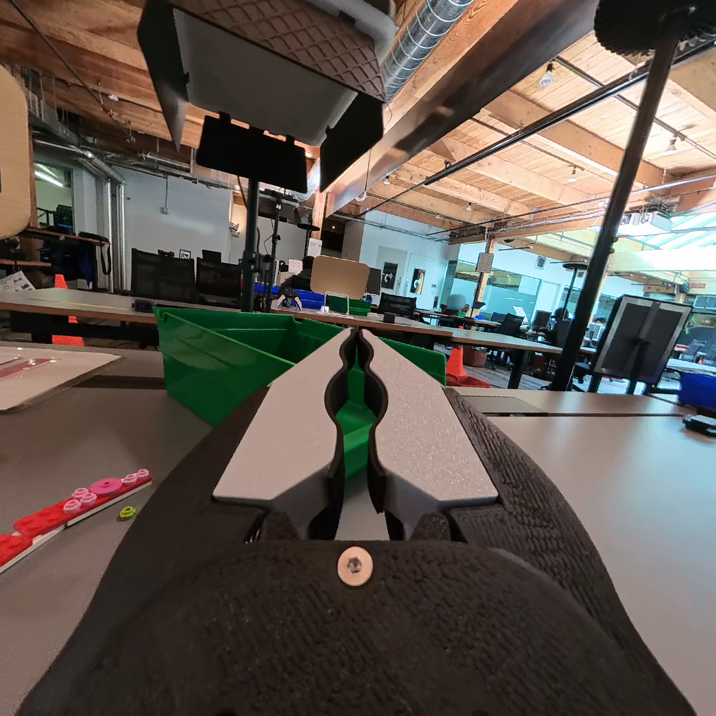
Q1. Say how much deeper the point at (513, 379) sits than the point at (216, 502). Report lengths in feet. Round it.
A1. About 9 ft.

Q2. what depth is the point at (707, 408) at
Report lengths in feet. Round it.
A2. About 3 ft.

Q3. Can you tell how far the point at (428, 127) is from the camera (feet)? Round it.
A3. About 9 ft.

